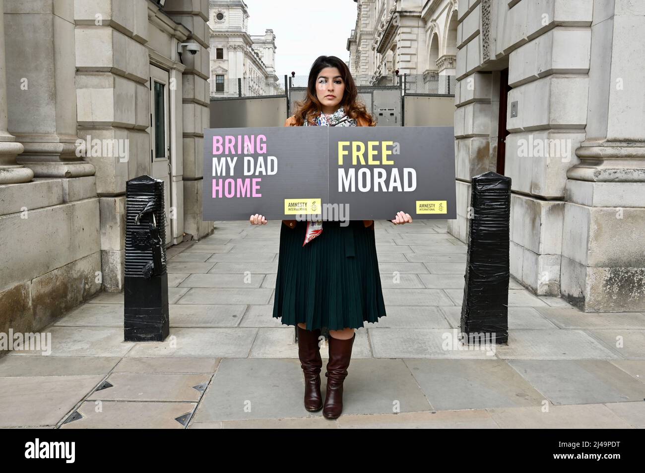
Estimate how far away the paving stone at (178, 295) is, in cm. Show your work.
Opposite edges: (169, 289), (190, 289)
Actual span ≈ 24.2 cm
Span in the image = 190 − 169 = 21 px
Focal length ≈ 590 px
Depth = focal length × actual span / span in the image = 590 × 24.2 / 21 = 679.9 cm
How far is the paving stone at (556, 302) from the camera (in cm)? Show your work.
Opposite edges: (537, 296), (571, 305)
Actual span ≈ 38.2 cm
Span in the image = √((571 − 537)² + (305 − 296)²) = 35 px
Depth = focal length × actual span / span in the image = 590 × 38.2 / 35 = 643.9 cm
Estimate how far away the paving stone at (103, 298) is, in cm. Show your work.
Opposite edges: (86, 301), (122, 301)
Actual span ≈ 40.0 cm
Span in the image = 122 − 86 = 36 px
Depth = focal length × actual span / span in the image = 590 × 40.0 / 36 = 655.6 cm
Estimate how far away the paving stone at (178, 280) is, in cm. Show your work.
Opposite edges: (168, 274), (190, 274)
Actual span ≈ 29.1 cm
Span in the image = 190 − 168 = 22 px
Depth = focal length × actual span / span in the image = 590 × 29.1 / 22 = 780.4 cm
